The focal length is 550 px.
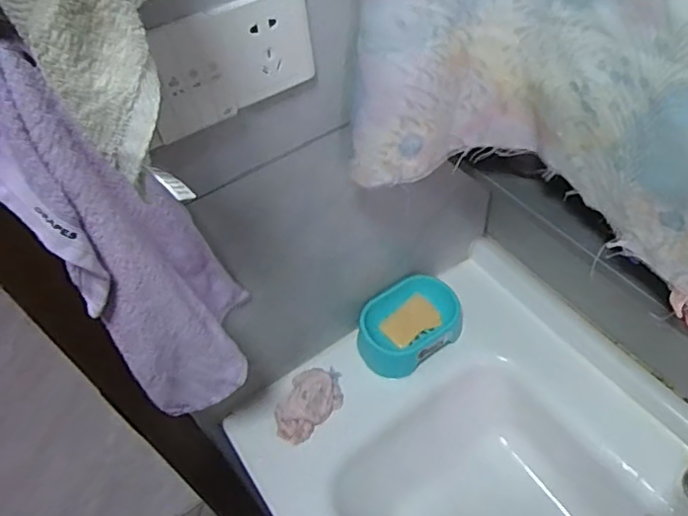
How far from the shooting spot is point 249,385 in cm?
78.1

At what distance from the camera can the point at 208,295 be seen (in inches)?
23.68

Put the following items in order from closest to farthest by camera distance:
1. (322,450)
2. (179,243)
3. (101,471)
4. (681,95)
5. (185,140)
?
(681,95), (185,140), (179,243), (322,450), (101,471)

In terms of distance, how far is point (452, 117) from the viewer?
53.8cm

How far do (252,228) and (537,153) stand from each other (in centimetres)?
31.0

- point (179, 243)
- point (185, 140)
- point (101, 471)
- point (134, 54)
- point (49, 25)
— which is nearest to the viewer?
point (49, 25)

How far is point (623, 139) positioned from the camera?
17.02 inches

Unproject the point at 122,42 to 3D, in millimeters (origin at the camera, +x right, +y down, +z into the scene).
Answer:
(-117, -114, 293)

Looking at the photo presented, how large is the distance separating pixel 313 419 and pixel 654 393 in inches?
18.30

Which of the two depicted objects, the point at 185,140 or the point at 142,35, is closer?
the point at 142,35

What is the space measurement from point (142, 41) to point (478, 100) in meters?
0.331

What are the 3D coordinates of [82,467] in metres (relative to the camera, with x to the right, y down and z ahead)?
(-0.702, 0.563, 1.524)

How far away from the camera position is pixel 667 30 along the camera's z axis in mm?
355

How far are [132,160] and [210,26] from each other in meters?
0.172

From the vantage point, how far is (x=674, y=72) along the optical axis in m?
0.363

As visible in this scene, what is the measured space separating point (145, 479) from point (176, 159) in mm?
1255

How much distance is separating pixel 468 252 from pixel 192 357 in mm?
530

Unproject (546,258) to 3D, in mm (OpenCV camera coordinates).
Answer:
(317, 1, 847)

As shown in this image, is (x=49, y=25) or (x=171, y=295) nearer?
(x=49, y=25)

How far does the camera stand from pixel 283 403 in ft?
2.475

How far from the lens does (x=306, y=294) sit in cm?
74.8

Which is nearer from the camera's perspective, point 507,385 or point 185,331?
point 185,331

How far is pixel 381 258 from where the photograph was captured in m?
0.782
